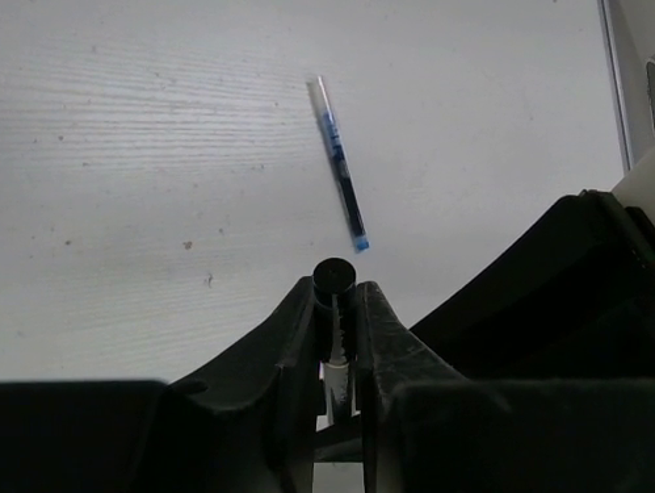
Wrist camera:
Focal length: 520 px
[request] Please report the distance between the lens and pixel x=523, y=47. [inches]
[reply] 21.7
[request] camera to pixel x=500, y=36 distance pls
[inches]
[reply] 21.0
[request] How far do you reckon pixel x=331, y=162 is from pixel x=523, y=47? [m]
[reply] 0.300
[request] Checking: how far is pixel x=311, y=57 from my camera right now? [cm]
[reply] 40.9
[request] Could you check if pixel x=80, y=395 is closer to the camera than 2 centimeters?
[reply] No
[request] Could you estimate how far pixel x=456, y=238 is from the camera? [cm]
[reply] 47.5
